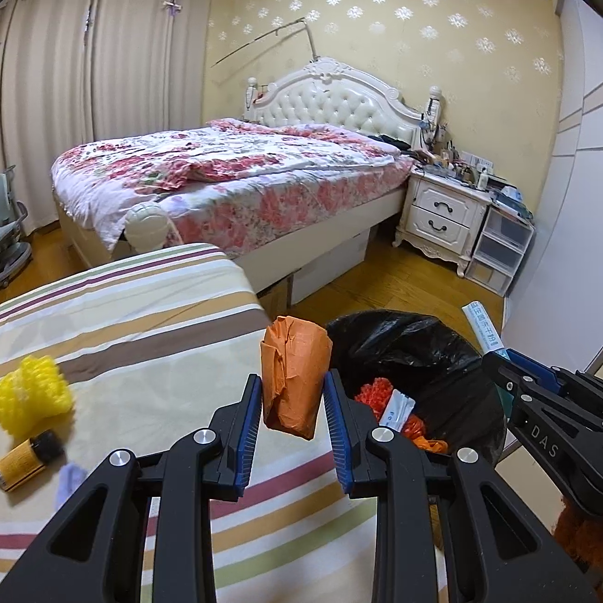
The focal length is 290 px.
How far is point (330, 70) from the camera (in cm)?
168.7
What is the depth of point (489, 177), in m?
1.37
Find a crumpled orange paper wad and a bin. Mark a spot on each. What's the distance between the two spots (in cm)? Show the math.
Crumpled orange paper wad: pixel (294, 371), depth ≈ 11.4 cm
Bin: pixel (418, 339), depth ≈ 37.5 cm
Offset in the image plane ≈ 17.8 cm
Depth offset = 37.5 - 11.4 = 26.1 cm
Distance = √(offset in the image plane² + depth offset²) = √(17.8² + 26.1²) = 31.6 cm
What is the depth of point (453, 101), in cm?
136.0
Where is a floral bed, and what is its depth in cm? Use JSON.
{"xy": [233, 176], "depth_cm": 68.6}
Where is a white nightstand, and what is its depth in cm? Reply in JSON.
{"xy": [446, 214], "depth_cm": 147.5}
